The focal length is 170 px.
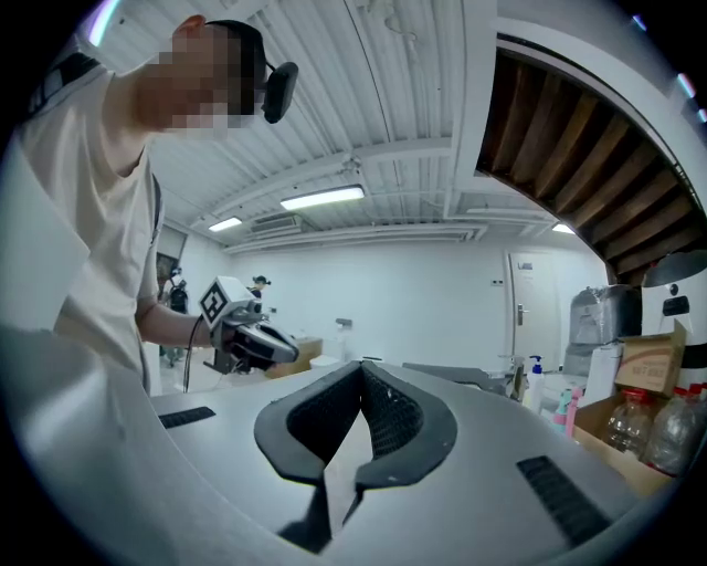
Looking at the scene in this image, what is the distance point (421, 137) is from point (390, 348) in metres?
2.836

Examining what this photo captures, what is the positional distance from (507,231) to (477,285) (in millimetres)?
1198

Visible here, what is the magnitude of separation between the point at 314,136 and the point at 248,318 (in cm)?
201.6

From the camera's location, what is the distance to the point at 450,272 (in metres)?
2.533

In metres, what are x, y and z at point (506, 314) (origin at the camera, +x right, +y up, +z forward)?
(2.261, -0.517, 2.107)

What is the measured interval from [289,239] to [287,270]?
29.35 inches

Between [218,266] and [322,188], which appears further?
[218,266]

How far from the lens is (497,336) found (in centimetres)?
209.0

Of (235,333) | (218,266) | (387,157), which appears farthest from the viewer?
(218,266)

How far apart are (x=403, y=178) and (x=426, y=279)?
1.561 m

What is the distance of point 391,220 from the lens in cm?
291.4

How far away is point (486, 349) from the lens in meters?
2.106

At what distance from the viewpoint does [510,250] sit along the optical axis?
2260 millimetres

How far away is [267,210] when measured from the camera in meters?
2.786

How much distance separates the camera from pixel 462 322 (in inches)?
91.34

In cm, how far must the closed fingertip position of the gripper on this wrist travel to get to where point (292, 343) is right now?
20.8

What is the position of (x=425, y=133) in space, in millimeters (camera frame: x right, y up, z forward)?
(640, 1491, 1285)

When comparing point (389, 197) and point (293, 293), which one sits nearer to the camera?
point (389, 197)

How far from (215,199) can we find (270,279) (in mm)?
2044

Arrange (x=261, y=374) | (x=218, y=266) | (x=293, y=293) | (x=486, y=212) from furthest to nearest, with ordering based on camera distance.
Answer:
(x=218, y=266) → (x=293, y=293) → (x=261, y=374) → (x=486, y=212)

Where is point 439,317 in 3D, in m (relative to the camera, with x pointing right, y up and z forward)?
(1.203, -0.567, 2.443)

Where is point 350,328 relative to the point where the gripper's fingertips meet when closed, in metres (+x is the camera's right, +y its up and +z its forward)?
(-0.189, -0.768, 2.717)

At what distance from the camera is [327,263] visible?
10.626ft

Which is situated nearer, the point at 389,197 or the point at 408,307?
the point at 389,197

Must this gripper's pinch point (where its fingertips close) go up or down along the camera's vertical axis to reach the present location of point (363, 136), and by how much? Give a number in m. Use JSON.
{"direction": "up", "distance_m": 1.557}

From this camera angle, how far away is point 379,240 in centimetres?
289.6

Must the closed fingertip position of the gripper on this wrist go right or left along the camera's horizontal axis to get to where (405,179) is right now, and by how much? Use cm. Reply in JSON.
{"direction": "right", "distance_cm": 58.1}
